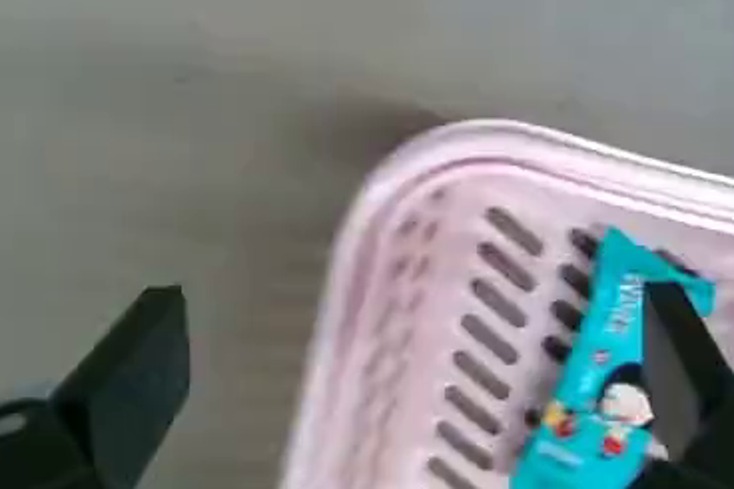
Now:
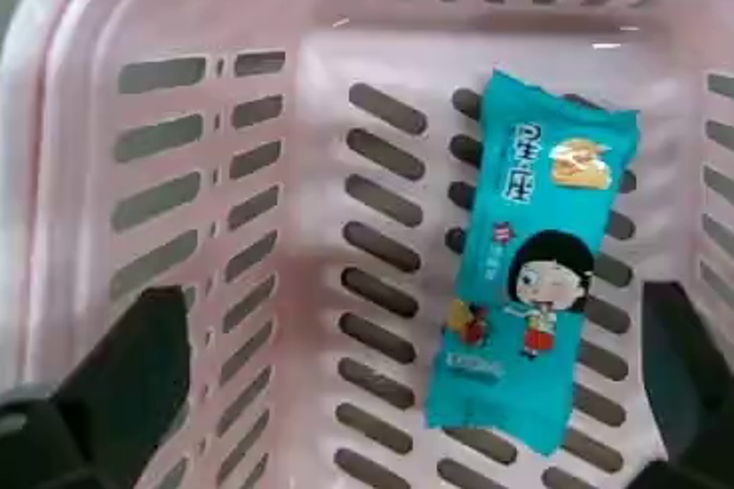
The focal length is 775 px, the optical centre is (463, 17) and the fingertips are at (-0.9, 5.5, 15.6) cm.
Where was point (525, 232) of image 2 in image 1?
[617, 360]
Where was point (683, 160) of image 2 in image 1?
out of view
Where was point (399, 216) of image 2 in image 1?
[508, 317]
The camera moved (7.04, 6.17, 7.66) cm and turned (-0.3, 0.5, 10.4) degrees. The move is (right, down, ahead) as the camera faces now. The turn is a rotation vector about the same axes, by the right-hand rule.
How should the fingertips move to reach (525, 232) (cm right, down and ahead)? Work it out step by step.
In image 1: (617, 360)
Lens distortion: small
Corrected for the turn = (617, 360) rotated by (0.3, -0.5, -10.4) degrees = (668, 322)
Disparity in x = 668 - 525 = 143 px
Pixels from centre = 668 - 463 = 205 px
Depth = (focal length * move right - pixels from centre * move ahead) / disparity = (775 * 7.04 - 205 * 7.66) / 143 = (5456 - 1570.3) / 143 = 3885.7 / 143 = 27.2 cm
Right of the camera = (x - centre x) * depth / focal length = (525 - 463) * 27.2 / 775 = 2.2 cm
Down from the camera = (y - centre y) * depth / focal length = (232 - 17) * 27.2 / 775 = 7.5 cm
From the fingertips = (right, down, depth) - fingertips = (2.2, 7.5, 27.2) - (-0.9, 5.5, 15.6) = (3.1, 2.0, 11.6) cm
If I closed now, would that point be between the fingertips? no
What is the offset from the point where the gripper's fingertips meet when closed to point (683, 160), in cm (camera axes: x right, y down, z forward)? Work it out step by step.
In image 1: out of view, so can't triangulate
Depth: about 29.3 cm
Right of the camera = (x - centre x) * depth / focal length = (683 - 463) * 29.3 / 775 = 8.3 cm
Down from the camera = (y - centre y) * depth / focal length = (160 - 17) * 29.3 / 775 = 5.4 cm
From the fingertips = (right, down, depth) - fingertips = (8.3, 5.4, 29.3) - (-0.9, 5.5, 15.6) = (9.2, -0.1, 13.7) cm
If I closed now, would that point be between the fingertips? no
